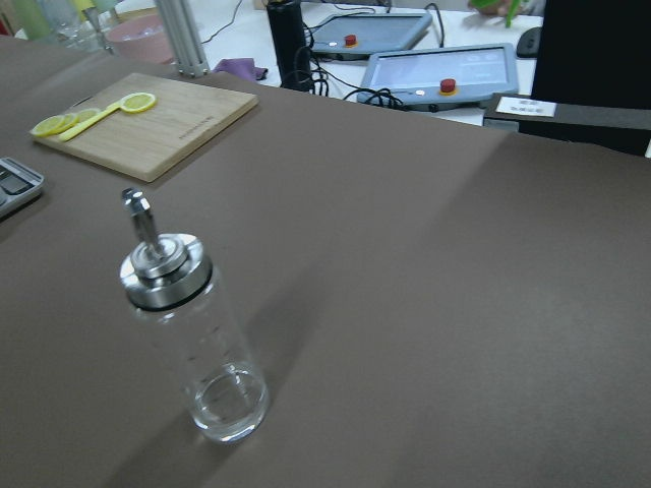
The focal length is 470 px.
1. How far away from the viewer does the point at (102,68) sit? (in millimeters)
1029 millimeters
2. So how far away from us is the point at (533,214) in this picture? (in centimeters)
49.6 centimeters
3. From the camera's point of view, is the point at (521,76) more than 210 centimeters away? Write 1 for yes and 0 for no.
0
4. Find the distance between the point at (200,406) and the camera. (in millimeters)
332 millimeters
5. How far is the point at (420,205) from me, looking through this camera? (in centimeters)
53.3 centimeters
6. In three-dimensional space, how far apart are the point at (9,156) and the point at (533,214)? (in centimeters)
81.3 centimeters
